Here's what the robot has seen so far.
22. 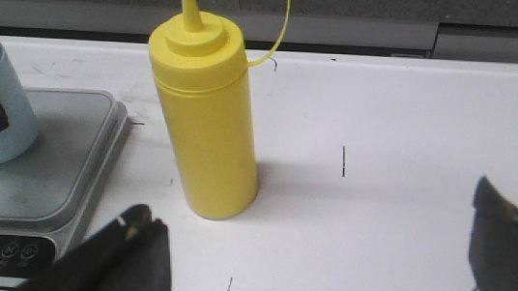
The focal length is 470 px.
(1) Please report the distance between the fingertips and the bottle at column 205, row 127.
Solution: 21.5 cm
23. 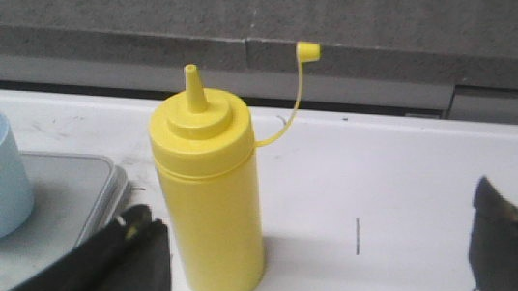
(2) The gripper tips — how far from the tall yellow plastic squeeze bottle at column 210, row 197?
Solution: 17.9 cm
